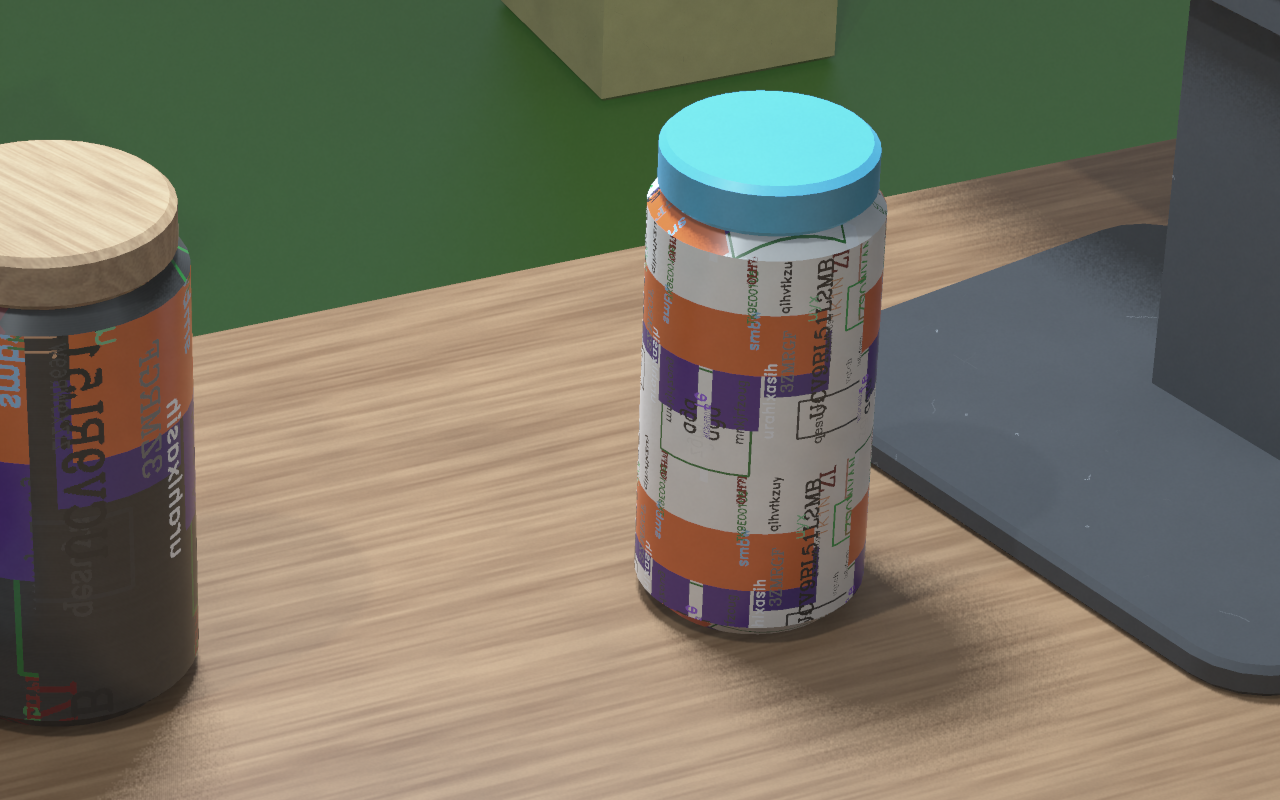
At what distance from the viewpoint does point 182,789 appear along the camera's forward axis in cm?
119.6

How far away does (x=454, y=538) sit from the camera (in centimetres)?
130.6

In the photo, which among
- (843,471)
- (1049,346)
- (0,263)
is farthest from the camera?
(1049,346)

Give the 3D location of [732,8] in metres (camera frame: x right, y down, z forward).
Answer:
(0.071, -0.303, 3.535)

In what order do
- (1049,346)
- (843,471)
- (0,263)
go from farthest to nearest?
1. (1049,346)
2. (843,471)
3. (0,263)

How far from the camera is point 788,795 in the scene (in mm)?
1202

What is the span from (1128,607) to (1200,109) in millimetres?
153

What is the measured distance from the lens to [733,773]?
1.210 m

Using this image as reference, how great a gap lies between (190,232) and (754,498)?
2.121 meters

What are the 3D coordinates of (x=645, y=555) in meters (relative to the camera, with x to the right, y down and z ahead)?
(0.002, 0.043, 1.271)

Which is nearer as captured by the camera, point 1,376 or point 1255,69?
point 1,376

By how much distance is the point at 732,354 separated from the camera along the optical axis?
1.217 metres

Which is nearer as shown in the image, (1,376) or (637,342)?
(1,376)

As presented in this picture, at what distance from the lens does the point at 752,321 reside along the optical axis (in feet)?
3.974

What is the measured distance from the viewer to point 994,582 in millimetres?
1295

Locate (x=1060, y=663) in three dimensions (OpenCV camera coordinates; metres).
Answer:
(0.116, 0.073, 1.260)

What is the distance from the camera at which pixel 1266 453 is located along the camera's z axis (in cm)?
134.2

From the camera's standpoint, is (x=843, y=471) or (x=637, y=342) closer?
(x=843, y=471)

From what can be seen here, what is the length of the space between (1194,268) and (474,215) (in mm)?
2038

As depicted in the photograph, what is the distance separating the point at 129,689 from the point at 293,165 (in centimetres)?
222.3

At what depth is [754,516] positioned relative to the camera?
1.242 m

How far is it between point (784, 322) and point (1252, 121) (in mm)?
175

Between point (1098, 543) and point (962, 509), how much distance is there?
4.3 cm
